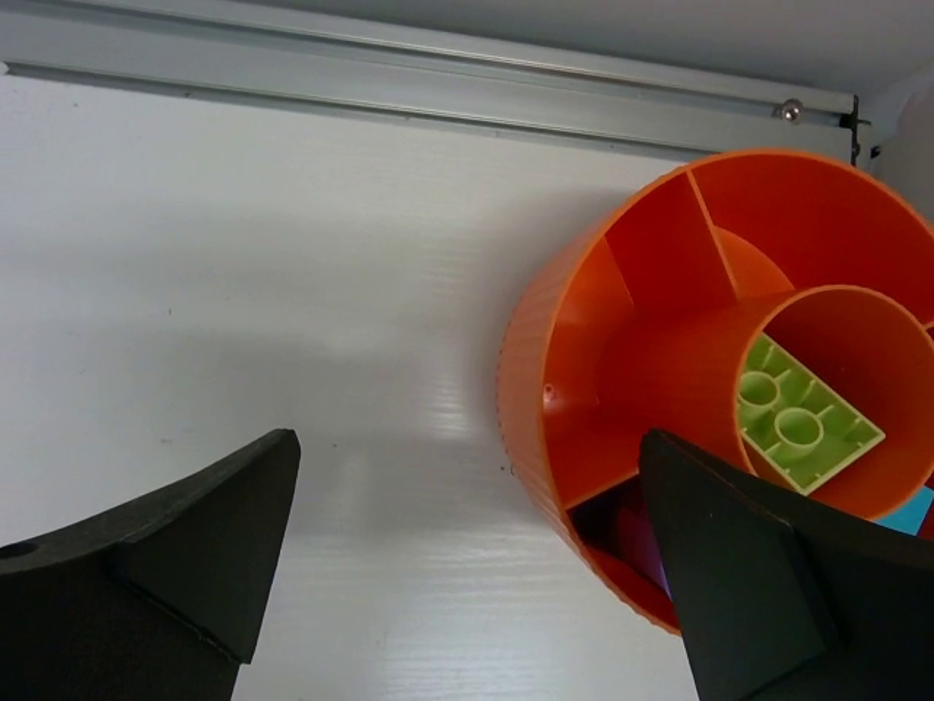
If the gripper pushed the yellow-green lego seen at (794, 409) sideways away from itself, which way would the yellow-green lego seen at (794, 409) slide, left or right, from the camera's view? Right
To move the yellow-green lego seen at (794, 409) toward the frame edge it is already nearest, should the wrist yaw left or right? Left
